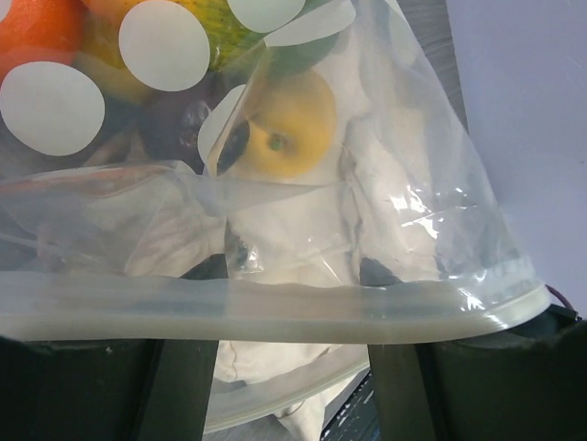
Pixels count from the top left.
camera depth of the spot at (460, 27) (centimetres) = 55.7
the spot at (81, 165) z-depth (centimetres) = 18.9
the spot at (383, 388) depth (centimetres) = 10.7
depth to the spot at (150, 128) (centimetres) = 20.4
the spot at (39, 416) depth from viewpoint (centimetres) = 4.7
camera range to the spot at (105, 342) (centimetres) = 6.3
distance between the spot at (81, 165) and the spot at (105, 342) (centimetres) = 15.4
